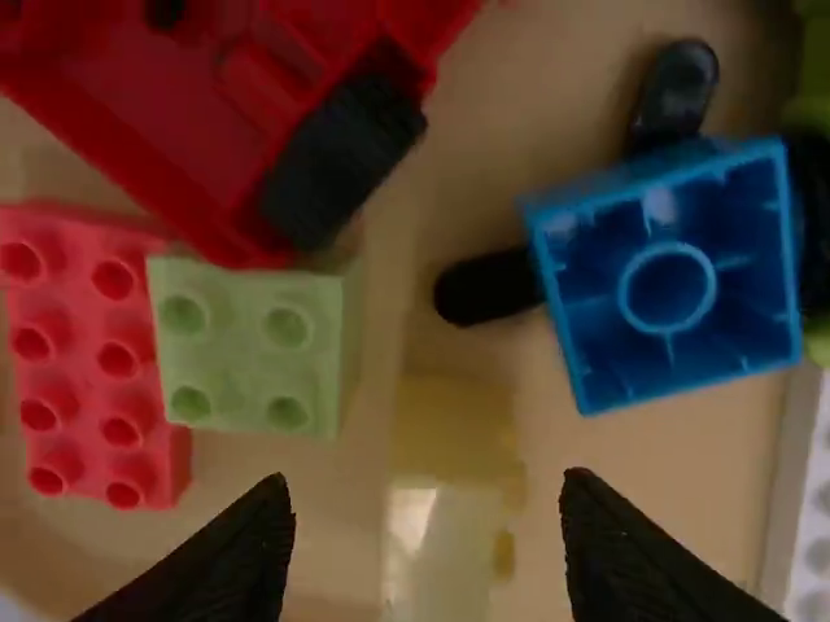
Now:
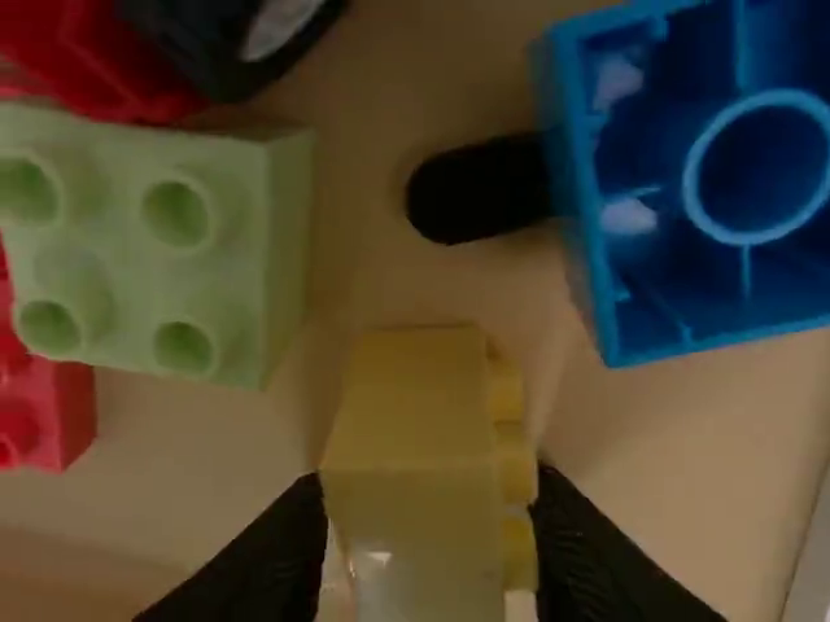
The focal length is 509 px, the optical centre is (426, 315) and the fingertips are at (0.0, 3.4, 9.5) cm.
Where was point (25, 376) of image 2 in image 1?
[149, 439]
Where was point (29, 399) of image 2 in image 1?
[152, 455]
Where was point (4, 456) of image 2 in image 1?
[131, 498]
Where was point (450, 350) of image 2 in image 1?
[469, 400]
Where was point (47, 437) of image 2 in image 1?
[162, 481]
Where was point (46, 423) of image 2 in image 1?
[161, 471]
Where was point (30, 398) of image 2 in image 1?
[153, 454]
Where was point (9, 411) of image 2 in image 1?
[139, 464]
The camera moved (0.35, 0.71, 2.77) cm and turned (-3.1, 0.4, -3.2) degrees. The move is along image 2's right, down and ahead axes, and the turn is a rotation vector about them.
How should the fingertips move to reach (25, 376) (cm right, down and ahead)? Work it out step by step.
Match in image 1: (149, 439)
Lens distortion: small
Without the rotation = (149, 439) rotated by (3.1, -0.4, 3.2) degrees = (142, 395)
Disparity in x = 142 − 25 = 117 px
Pixels from centre = 142 − 426 = -284 px
Depth = (focal length × move right − pixels from centre × move ahead) / disparity = (509 × 0.35 − (-284) × 2.77) / 117 = (178.15 − (-786.68)) / 117 = 964.83 / 117 = 8.2 cm
Right of the camera = (x − centre x) × depth / focal length = (25 − 426) × 8.2 / 509 = -6.5 cm
Down from the camera = (y − centre y) × depth / focal length = (376 − 315) × 8.2 / 509 = 1.0 cm
Offset = (right, down, depth) − fingertips = (-6.5, 1.0, 8.2) − (0.0, 3.4, 9.5) = (-6.5, -2.4, -1.3) cm
Would the fingertips close on that exact spot? no
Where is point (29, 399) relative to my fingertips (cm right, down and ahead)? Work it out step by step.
Match in image 1: (152, 455)
Lens distortion: small
Without the rotation = (152, 455) rotated by (3.1, -0.4, 3.2) degrees = (144, 411)
Disparity in x = 144 − 29 = 115 px
Pixels from centre = 144 − 426 = -282 px
Depth = (focal length × move right − pixels from centre × move ahead) / disparity = (509 × 0.35 − (-282) × 2.77) / 115 = (178.15 − (-781.14)) / 115 = 959.29 / 115 = 8.3 cm
Right of the camera = (x − centre x) × depth / focal length = (29 − 426) × 8.3 / 509 = -6.5 cm
Down from the camera = (y − centre y) × depth / focal length = (399 − 315) × 8.3 / 509 = 1.4 cm
Offset = (right, down, depth) − fingertips = (-6.5, 1.4, 8.3) − (0.0, 3.4, 9.5) = (-6.5, -2.0, -1.2) cm
Would the fingertips close on that exact spot? no
